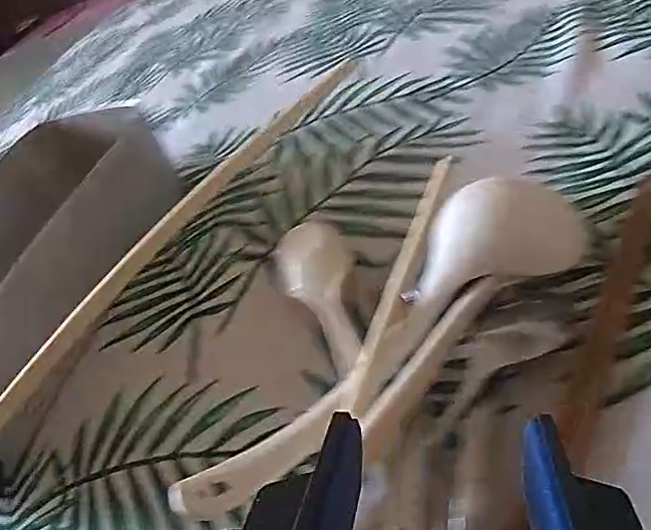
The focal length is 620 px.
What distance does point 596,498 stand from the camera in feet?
0.28

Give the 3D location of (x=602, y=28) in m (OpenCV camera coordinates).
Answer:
(0.154, -0.139, 0.311)

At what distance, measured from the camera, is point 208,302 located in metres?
0.26

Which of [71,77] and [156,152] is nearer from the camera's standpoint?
[156,152]

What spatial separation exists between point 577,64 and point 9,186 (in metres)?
0.33

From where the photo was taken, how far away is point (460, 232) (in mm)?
195

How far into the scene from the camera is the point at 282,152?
321 mm

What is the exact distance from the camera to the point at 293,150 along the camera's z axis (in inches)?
12.53

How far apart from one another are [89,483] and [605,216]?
0.720ft

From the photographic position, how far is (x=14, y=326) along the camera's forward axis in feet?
0.77

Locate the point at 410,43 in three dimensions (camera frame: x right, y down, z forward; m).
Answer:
(0.050, -0.139, 0.368)

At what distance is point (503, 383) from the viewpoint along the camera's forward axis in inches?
7.08

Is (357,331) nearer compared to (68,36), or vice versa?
(357,331)

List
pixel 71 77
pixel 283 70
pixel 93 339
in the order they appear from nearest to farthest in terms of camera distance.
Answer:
pixel 93 339 < pixel 283 70 < pixel 71 77

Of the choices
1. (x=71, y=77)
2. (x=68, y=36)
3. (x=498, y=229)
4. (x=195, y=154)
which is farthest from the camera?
(x=68, y=36)

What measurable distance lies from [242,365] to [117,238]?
103mm

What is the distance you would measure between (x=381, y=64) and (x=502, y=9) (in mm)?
92

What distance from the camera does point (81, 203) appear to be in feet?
0.86

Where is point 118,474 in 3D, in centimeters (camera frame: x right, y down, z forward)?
(-7.9, 7.5, 21.1)

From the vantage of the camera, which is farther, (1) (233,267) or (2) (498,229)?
(1) (233,267)

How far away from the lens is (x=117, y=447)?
0.22 meters

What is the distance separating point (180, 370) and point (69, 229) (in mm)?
83

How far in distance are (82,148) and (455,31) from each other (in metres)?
0.24
